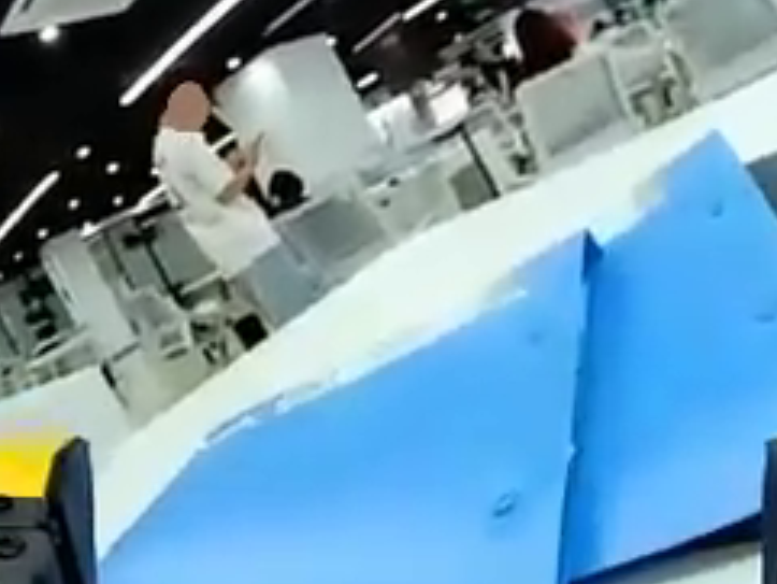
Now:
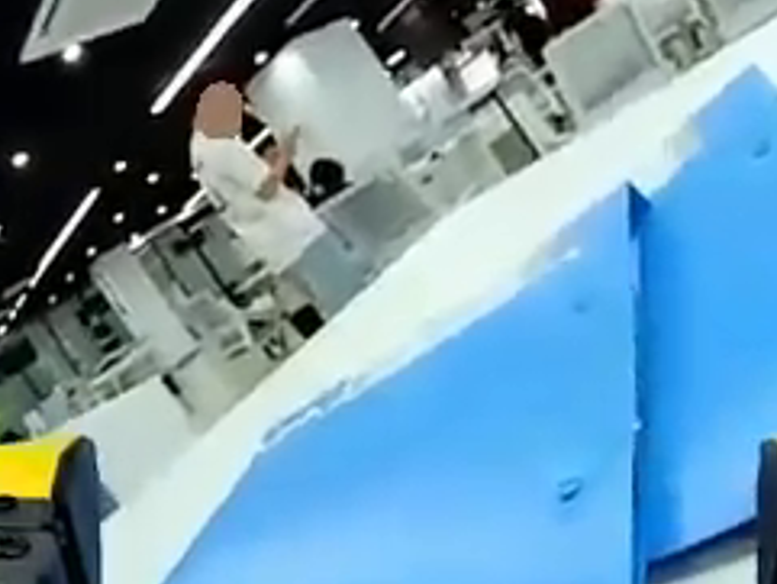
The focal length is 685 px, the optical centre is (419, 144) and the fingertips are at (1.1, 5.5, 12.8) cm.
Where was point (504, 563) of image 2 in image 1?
[434, 573]
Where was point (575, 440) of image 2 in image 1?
[515, 463]
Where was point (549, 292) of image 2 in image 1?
[502, 323]
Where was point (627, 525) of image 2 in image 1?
[555, 544]
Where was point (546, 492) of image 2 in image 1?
[481, 508]
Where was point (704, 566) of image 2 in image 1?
out of view
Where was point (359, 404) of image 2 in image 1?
[303, 414]
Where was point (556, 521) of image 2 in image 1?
[488, 536]
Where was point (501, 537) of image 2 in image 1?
[433, 549]
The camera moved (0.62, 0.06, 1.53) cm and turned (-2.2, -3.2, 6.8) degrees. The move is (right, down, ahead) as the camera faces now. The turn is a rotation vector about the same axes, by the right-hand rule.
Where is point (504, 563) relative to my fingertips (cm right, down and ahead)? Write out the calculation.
In image 1: (434, 573)
Lens distortion: too large to triangulate
Depth by eye ≈ 17.7 cm
Right of the camera ≈ 2.6 cm
Down from the camera ≈ 12.6 cm
From the fingertips = (right, down, depth) − fingertips = (2.6, 12.6, 17.7) − (1.1, 5.5, 12.8) = (1.5, 7.1, 4.9) cm
Would closing now pinch that exact spot? no
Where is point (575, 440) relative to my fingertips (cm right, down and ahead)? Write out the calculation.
In image 1: (515, 463)
Lens distortion: too large to triangulate
Depth by eye ≈ 20.0 cm
Right of the camera ≈ 5.0 cm
Down from the camera ≈ 9.4 cm
From the fingertips = (right, down, depth) − fingertips = (5.0, 9.4, 20.0) − (1.1, 5.5, 12.8) = (3.9, 3.9, 7.2) cm
Would closing now pinch that exact spot? no
